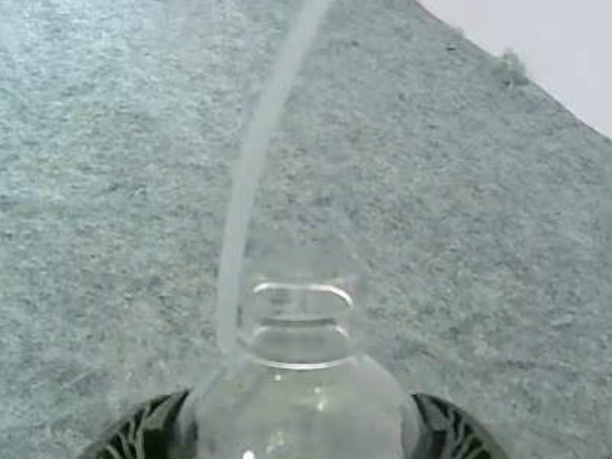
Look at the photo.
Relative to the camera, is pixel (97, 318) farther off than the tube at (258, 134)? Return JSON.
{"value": false}
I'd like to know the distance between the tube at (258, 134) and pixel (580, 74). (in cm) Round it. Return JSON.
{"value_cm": 25}
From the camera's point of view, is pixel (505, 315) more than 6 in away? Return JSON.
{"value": true}
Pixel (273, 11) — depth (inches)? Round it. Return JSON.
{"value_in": 18}
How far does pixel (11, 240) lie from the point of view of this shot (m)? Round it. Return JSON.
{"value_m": 0.29}
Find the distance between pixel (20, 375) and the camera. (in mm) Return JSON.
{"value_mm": 246}
